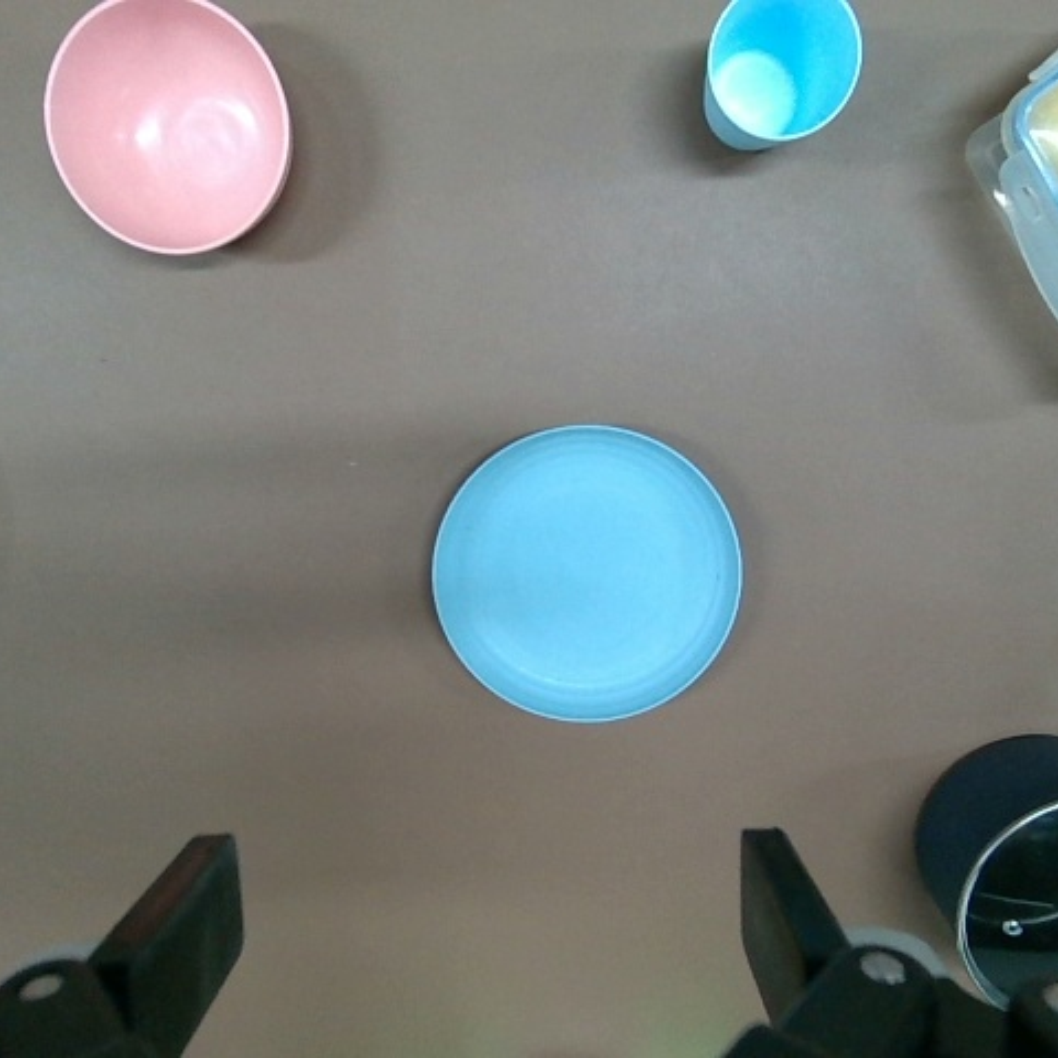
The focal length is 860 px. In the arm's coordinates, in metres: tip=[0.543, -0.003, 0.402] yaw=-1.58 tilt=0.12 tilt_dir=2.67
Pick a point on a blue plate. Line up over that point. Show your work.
Blue plate: at (589, 576)
Spot straight below the gripper: (559, 486)
Offset right in the picture ≈ 0.020 m
Offset up in the picture ≈ -0.062 m
Picture right, in the arm's axes = (cos(yaw), sin(yaw)) = (cos(-1.58), sin(-1.58)) = (-0.009, -1.000)
Picture up, in the arm's axes = (-sin(yaw), cos(yaw)) = (1.000, -0.009)
Move = offset right · picture right + offset up · picture up = 0.020 · (-0.009, -1.000) + (-0.062) · (1.000, -0.009) = (-0.062, -0.019) m
Target = tip + move = (0.543, -0.003) + (-0.062, -0.019) = (0.481, -0.022) m
Length of the move = √((-0.062)² + (-0.019)²) = 0.065 m
Lined up before the move (within 0.02 m)? 0.065 ≥ 0.02, so no
